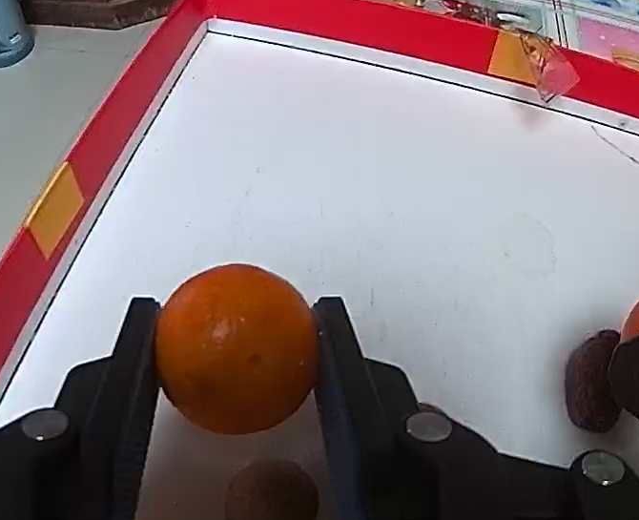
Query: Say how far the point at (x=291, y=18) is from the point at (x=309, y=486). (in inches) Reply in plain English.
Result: Straight line: 7.2 inches.
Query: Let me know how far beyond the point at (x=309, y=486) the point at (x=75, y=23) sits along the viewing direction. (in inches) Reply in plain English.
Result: Close to 51.3 inches.
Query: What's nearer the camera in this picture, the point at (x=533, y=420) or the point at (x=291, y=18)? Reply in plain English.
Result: The point at (x=533, y=420) is nearer the lens.
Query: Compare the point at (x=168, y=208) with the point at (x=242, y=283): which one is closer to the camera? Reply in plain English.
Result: The point at (x=242, y=283) is in front.
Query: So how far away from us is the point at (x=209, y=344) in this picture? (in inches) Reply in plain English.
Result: Estimated at 4.0 inches.
